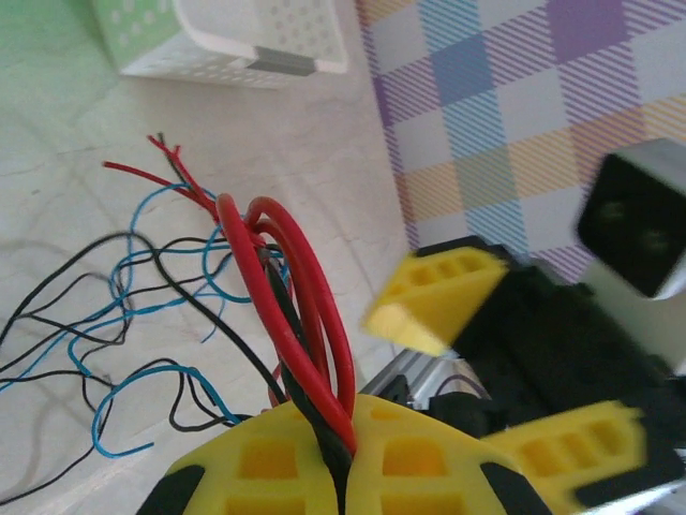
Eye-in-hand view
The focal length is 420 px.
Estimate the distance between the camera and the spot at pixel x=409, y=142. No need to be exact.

73 centimetres

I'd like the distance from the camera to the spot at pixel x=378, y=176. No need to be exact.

63 centimetres

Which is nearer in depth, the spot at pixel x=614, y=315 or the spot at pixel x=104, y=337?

The spot at pixel x=614, y=315

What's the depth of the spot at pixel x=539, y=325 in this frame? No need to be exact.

18 centimetres

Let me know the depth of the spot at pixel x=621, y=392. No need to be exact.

15 centimetres

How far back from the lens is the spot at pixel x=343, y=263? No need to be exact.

51 centimetres

